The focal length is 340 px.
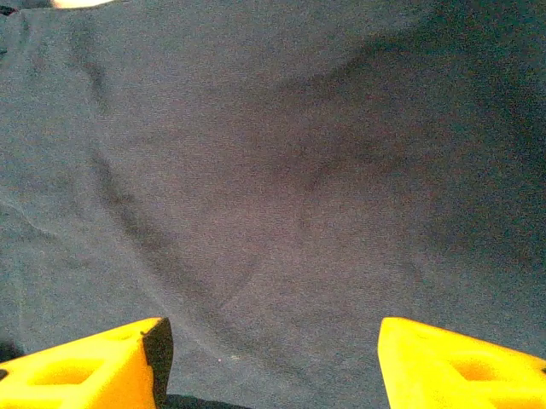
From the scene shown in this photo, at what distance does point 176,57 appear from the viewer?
0.555ft

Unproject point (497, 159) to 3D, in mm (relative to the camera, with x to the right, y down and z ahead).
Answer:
(76, -16, 112)

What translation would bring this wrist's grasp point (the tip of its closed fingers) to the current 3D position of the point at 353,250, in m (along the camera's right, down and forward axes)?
(0.032, -0.018, 0.042)

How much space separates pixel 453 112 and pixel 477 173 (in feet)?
0.076

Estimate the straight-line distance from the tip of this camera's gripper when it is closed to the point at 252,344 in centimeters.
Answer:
7.3

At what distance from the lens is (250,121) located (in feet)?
0.501

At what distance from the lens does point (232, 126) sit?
157mm

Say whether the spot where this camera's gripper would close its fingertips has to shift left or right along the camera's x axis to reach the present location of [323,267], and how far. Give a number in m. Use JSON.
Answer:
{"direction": "right", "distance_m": 0.021}

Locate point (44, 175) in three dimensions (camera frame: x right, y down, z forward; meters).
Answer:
(-0.154, -0.022, 0.224)

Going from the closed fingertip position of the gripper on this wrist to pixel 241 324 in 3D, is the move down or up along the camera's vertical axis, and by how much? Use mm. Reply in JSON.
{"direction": "down", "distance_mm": 21}

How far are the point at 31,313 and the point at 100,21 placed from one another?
205mm

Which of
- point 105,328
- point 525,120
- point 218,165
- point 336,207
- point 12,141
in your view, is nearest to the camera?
point 525,120

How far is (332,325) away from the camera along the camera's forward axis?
0.463 ft

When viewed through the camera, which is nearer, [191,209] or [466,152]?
[466,152]

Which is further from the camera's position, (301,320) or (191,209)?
(191,209)

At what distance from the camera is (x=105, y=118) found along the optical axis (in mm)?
194

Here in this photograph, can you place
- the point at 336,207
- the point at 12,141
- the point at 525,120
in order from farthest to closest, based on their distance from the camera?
the point at 12,141 > the point at 336,207 > the point at 525,120

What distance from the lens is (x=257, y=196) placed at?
0.154 meters

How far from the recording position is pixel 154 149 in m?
0.179

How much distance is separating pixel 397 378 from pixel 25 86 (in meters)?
0.278

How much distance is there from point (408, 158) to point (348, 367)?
0.291ft

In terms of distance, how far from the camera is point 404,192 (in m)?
0.126

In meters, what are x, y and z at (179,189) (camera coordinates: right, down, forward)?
(-0.048, -0.010, 0.173)

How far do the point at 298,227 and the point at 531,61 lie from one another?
9.9 cm

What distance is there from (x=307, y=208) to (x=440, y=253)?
0.176 feet

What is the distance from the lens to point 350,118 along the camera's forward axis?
5.24 inches

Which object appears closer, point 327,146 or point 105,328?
point 327,146
